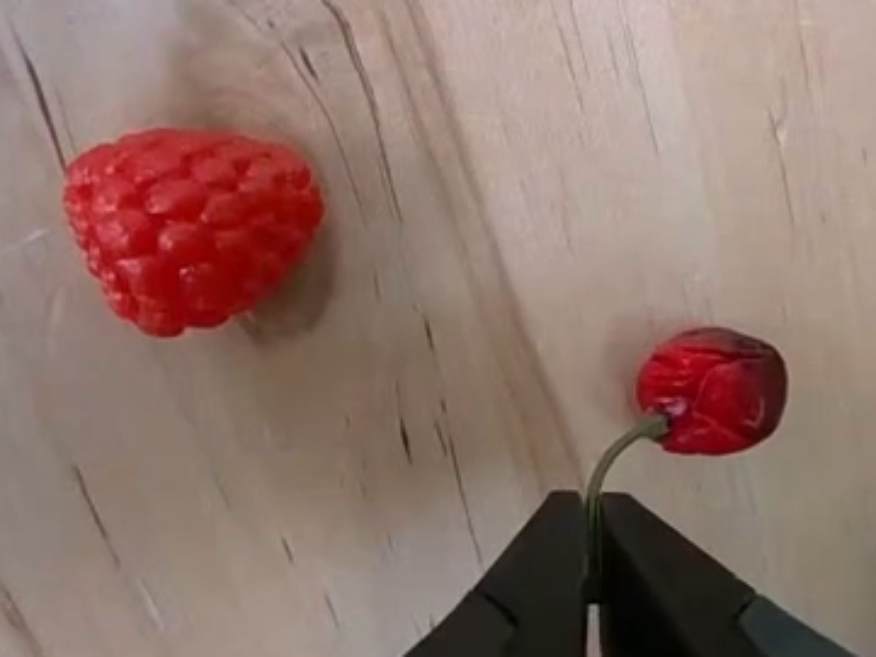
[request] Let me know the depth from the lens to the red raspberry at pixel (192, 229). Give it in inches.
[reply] About 3.3 in.
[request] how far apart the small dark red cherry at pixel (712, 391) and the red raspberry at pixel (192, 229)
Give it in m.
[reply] About 0.073 m.
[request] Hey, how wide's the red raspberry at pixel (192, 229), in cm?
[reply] About 2.7 cm.
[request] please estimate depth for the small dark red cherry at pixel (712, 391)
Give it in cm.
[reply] Looks like 11.6 cm.
